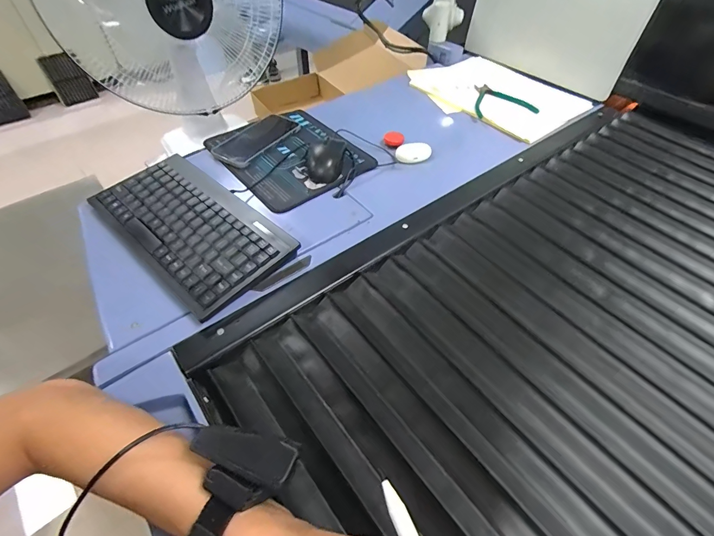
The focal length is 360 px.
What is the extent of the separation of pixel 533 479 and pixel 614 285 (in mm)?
283

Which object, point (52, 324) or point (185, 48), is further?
point (52, 324)

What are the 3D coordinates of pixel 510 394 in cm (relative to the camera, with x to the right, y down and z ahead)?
(16.2, 13.3, 37.5)

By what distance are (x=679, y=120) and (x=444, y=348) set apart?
744 millimetres

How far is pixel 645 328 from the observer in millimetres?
425

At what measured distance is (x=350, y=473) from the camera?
331 mm

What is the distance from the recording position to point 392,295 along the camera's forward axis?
44.3 cm

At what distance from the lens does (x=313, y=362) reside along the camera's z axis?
0.386 m

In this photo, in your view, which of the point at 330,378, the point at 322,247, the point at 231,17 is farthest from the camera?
the point at 231,17

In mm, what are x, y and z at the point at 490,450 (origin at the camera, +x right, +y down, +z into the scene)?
(126, 172, 336)

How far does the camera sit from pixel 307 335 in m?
0.403

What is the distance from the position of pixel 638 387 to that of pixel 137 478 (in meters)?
0.478

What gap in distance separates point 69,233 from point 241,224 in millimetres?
743

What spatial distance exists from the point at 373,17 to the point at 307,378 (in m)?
1.444

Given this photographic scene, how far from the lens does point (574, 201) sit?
1.853 feet

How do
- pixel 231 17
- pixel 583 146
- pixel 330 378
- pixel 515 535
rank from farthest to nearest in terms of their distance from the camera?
pixel 231 17 > pixel 583 146 > pixel 330 378 > pixel 515 535

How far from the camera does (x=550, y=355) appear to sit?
41.5 centimetres

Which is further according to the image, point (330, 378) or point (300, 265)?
point (300, 265)

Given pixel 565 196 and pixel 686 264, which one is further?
pixel 565 196

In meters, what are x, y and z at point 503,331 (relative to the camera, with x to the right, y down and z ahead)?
(0.178, 0.078, 0.432)

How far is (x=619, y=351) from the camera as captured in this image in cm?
41.2

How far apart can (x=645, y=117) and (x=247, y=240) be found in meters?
0.816

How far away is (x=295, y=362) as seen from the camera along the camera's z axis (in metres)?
0.385
